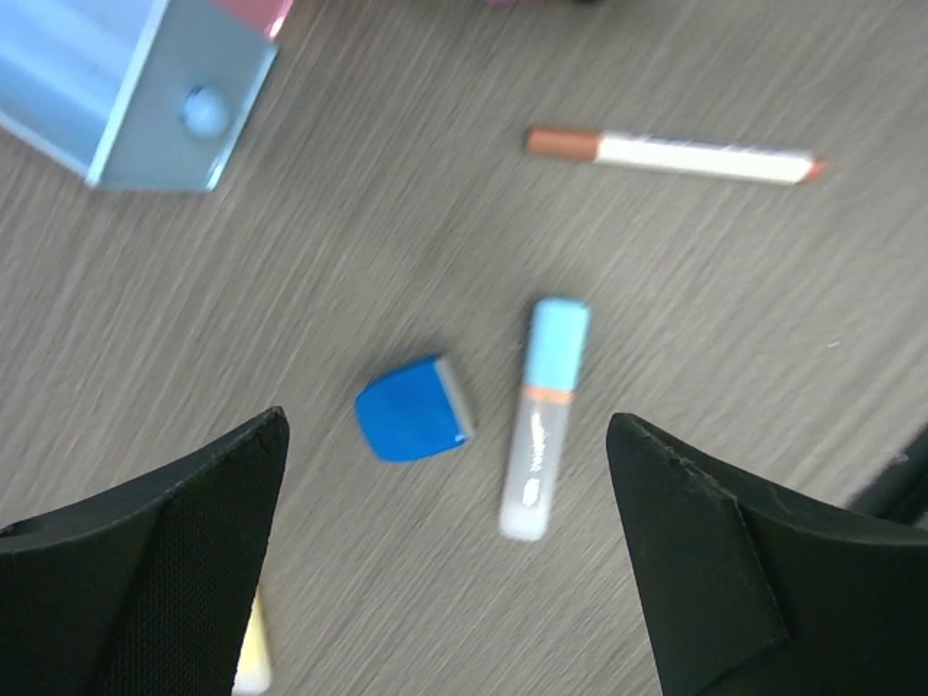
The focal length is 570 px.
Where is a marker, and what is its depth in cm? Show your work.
Pixel: (785, 167)
Edge pixels: (527, 140), (822, 171)
Apparent size = √((822 - 527)² + (171 - 140)²) = 297 px
Physical size ≈ 12.5 cm
Depth = focal length × physical size / apparent size = 570 × 12.5 / 297 = 24.0 cm
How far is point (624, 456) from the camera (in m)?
0.137
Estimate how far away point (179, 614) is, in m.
0.088
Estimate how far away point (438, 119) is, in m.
0.254
